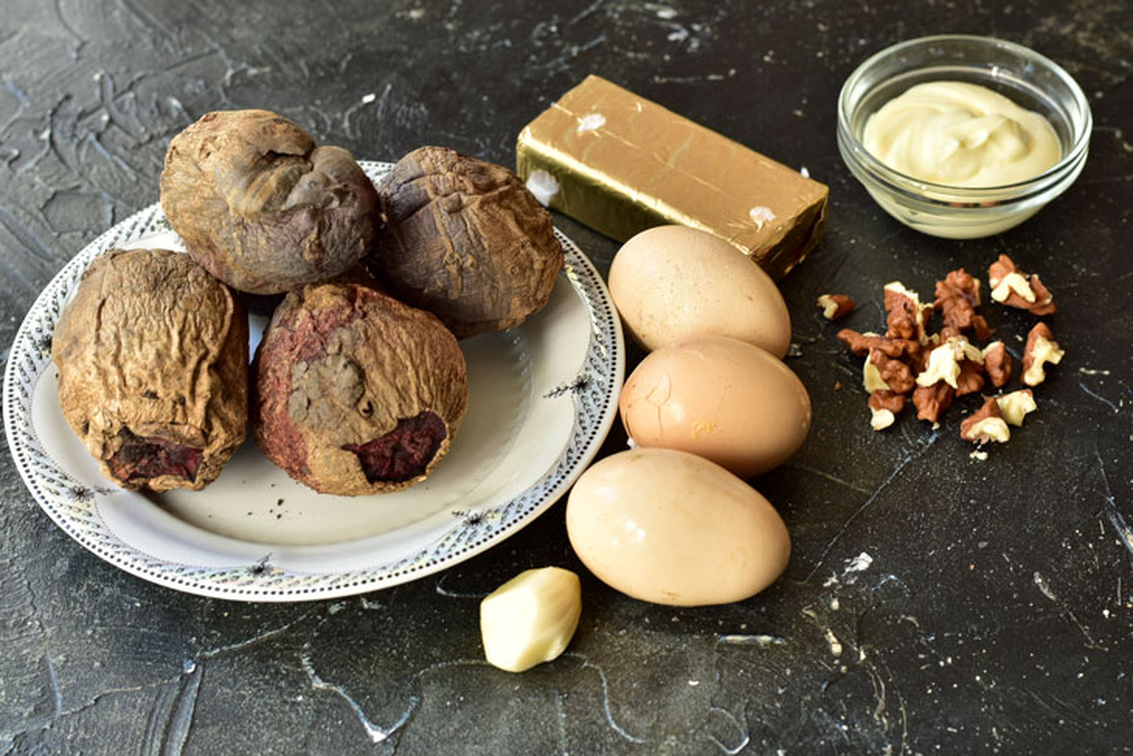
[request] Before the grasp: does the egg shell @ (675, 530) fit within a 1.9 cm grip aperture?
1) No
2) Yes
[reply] 1
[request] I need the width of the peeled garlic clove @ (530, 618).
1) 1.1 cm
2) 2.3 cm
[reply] 2
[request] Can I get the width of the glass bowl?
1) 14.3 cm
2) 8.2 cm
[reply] 2
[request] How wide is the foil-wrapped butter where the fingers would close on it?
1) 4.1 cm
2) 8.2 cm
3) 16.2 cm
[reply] 1
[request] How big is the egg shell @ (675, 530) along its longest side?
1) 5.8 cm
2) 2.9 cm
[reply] 1
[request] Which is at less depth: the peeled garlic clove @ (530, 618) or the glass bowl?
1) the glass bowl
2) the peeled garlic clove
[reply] 2
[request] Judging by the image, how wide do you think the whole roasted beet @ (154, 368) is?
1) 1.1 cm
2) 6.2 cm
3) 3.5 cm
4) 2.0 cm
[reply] 2
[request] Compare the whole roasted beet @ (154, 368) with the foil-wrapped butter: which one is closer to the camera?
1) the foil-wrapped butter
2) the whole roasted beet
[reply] 2
